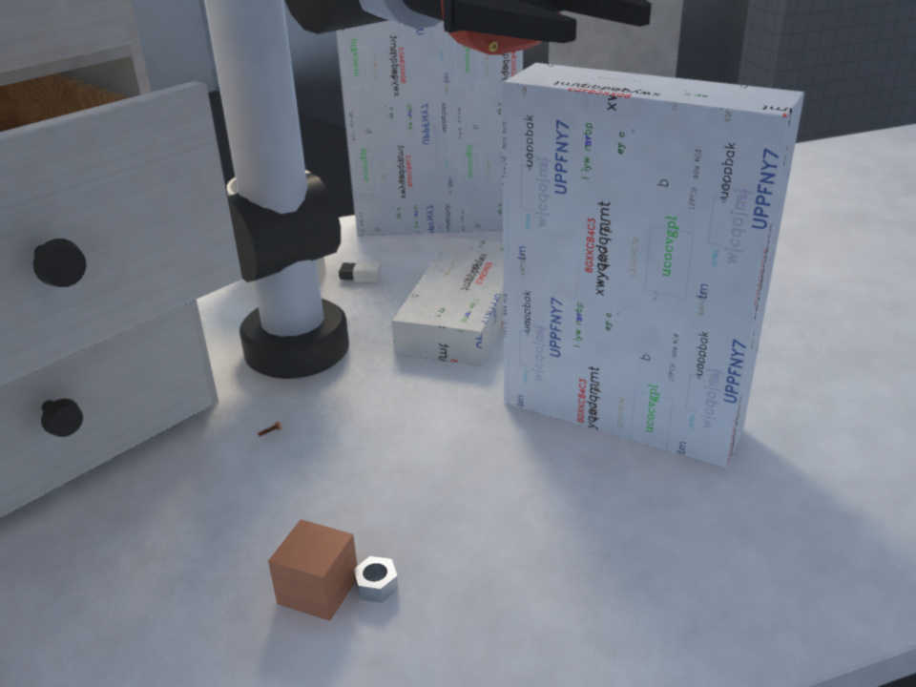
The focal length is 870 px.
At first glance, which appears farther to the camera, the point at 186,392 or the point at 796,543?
the point at 186,392

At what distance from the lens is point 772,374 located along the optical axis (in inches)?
30.37

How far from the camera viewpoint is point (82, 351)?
24.97 inches

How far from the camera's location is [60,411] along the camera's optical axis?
1.990 ft

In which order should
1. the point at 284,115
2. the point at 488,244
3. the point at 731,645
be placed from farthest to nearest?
the point at 488,244 > the point at 284,115 > the point at 731,645

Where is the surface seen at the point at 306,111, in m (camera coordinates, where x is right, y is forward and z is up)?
(-0.729, 4.200, 1.120)

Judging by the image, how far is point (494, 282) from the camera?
853 millimetres

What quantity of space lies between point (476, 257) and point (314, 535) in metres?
0.41

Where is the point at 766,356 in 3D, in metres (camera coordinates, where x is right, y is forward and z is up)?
(0.282, 0.796, -0.012)

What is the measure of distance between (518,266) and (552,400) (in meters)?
0.12

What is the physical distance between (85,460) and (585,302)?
1.313 ft

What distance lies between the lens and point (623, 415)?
2.265 feet

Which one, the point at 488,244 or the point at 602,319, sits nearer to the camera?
the point at 602,319

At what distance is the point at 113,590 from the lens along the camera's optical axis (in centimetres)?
58.3

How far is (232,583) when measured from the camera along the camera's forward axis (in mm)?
585

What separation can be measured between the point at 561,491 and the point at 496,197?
0.46 meters

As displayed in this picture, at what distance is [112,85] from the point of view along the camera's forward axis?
2.084 ft
